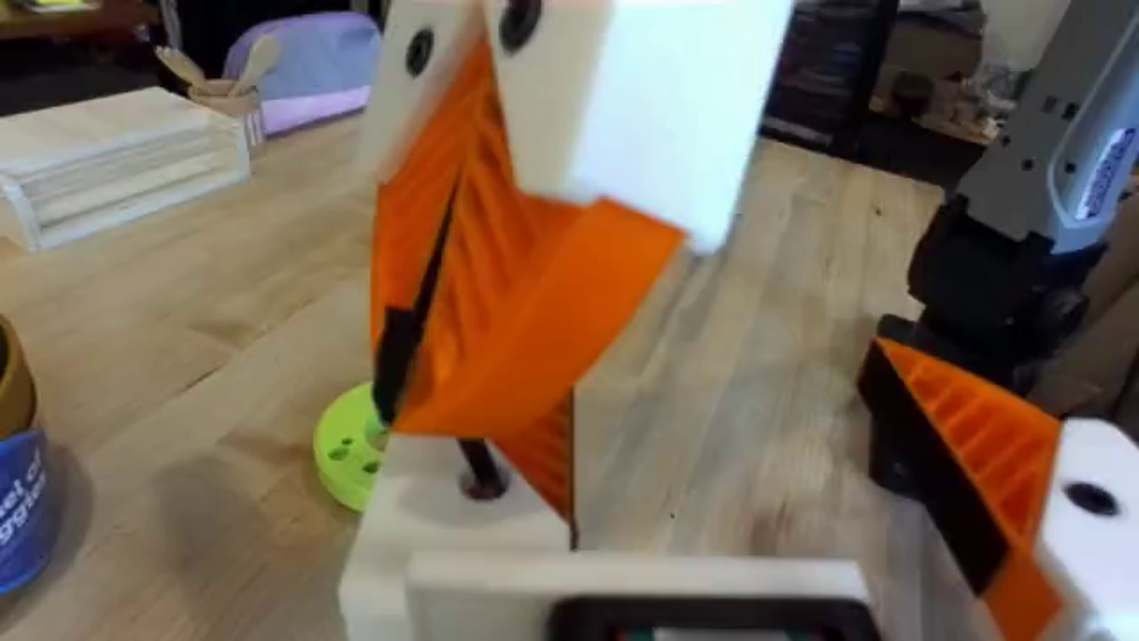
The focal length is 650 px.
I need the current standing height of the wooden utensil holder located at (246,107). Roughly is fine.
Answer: 59 mm
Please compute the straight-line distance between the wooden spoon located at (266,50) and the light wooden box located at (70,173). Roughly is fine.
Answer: 207 mm
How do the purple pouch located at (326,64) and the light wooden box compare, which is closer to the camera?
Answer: The light wooden box
